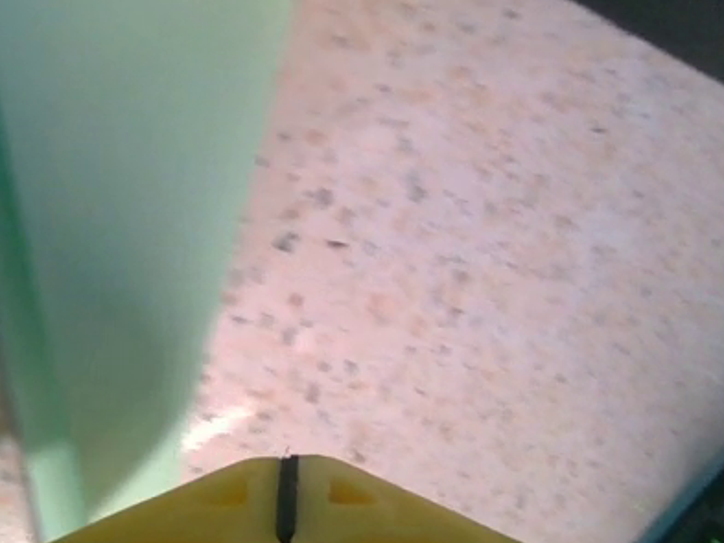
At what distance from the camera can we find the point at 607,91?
0.575 feet

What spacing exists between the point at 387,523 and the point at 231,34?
0.212ft

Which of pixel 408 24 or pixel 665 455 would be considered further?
pixel 665 455

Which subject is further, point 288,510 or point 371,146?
point 371,146

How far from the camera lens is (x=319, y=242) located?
124mm

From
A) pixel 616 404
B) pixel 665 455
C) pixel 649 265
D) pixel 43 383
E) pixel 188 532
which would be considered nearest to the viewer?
pixel 188 532

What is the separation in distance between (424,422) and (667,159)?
0.108 m

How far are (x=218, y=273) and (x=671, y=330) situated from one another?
214 mm

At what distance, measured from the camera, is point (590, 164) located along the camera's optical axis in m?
0.183

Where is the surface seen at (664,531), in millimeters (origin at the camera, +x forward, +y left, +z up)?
(385, -150, -129)

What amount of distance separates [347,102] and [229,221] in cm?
2.8

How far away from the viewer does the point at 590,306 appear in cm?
21.5

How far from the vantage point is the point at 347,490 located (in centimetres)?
8.1

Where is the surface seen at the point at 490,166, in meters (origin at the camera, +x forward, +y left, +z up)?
(0.152, -0.026, 0.022)

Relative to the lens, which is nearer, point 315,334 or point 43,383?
point 43,383

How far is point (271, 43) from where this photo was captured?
0.100m

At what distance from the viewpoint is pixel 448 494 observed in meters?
0.196

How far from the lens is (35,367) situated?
9.3 cm

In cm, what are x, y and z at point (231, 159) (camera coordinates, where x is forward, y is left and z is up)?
(10.3, 1.9, 1.6)

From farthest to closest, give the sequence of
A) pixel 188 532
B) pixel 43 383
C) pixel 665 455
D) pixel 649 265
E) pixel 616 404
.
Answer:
pixel 665 455 → pixel 616 404 → pixel 649 265 → pixel 43 383 → pixel 188 532

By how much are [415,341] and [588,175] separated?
6.5cm

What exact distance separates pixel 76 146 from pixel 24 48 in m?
0.014

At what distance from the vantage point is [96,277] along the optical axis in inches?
3.70
